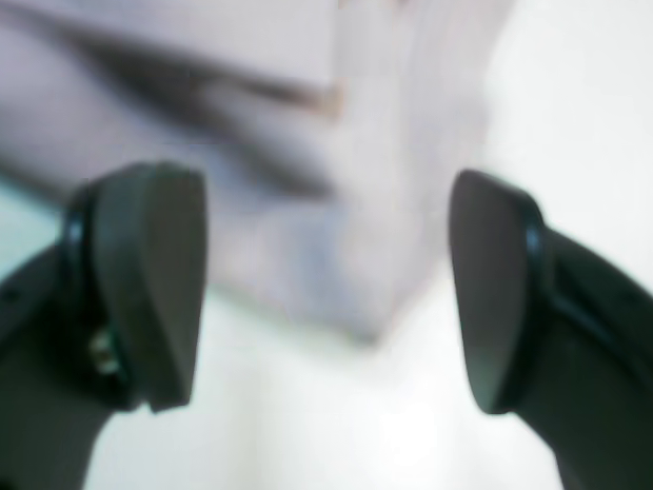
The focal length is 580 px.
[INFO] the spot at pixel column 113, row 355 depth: 0.084 meters.
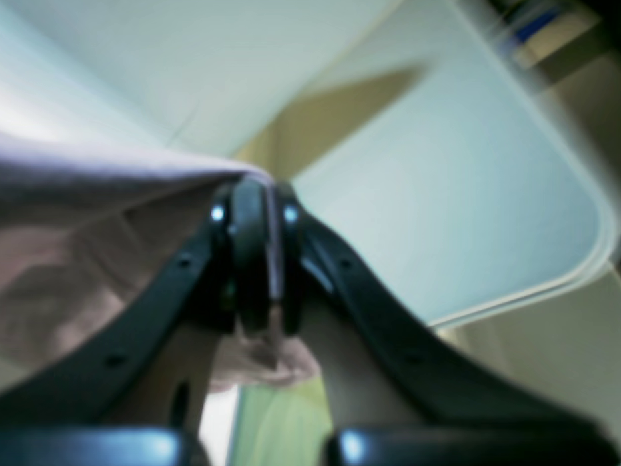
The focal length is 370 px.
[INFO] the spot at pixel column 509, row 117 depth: 0.474 meters.
